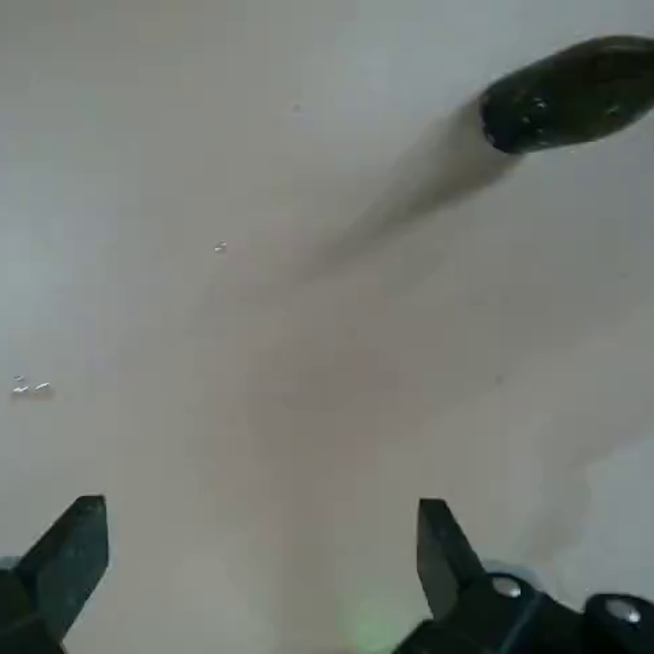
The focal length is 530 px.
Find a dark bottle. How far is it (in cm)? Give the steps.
Location: (586, 91)
Endpoints: (592, 39), (622, 128)
Size in pixels = √((622 − 592)² + (128 − 39)²) = 94 px
Physical size ≈ 8.2 cm
Distance = focal length × physical size / size in pixels = 530 × 8.2 / 94 = 46.2 cm
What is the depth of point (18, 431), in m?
0.566
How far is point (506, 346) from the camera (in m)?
0.643
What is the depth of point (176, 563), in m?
0.632
